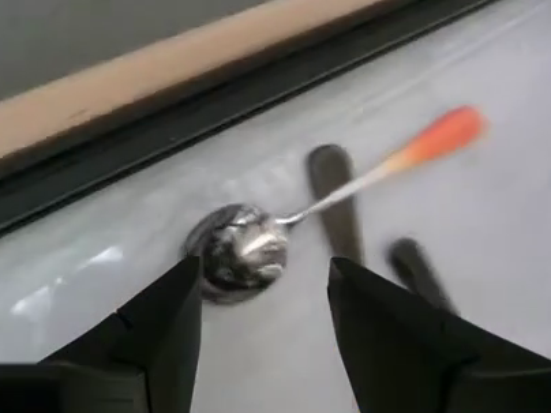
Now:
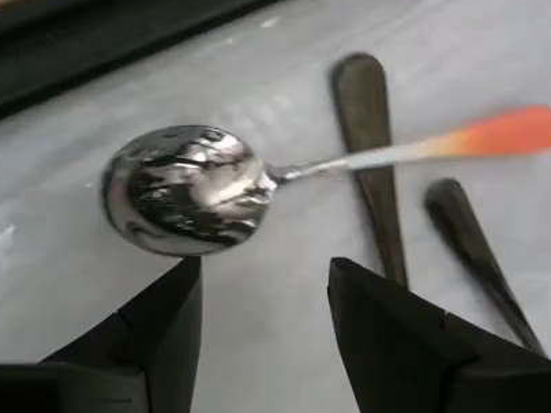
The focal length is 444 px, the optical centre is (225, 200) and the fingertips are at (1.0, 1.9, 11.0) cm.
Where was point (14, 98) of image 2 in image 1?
[82, 189]
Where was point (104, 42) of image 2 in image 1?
[137, 151]
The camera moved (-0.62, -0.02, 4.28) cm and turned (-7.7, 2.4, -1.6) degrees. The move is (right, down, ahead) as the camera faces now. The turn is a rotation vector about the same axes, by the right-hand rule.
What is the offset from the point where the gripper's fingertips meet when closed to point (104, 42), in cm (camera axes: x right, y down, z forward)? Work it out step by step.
In image 1: (137, 151)
Lens distortion: small
With the camera's turn undone = (137, 151) rotated by (7.7, -2.4, 1.6) degrees = (117, 86)
Shift in y = 86 − 42 = 44 px
Pixels from centre = 86 − 200 = -114 px
Depth = (focal length × move down − pixels from centre × move ahead) ÷ shift = (444 × (-0.02) − (-114) × 4.28) ÷ 44 = (-8.88 − (-487.92)) ÷ 44 = 479.04 ÷ 44 = 10.9 cm
Right of the camera = (x − centre x) × depth ÷ focal length = (104 − 225) × 10.9 ÷ 444 = -3.0 cm
Down from the camera = (y − centre y) × depth ÷ focal length = (42 − 200) × 10.9 ÷ 444 = -3.9 cm
Offset = (right, down, depth) − fingertips = (-3.0, -3.9, 10.9) − (1.0, 1.9, 11.0) = (-4.0, -5.8, -0.1) cm
Is that point where the fingertips would close? no
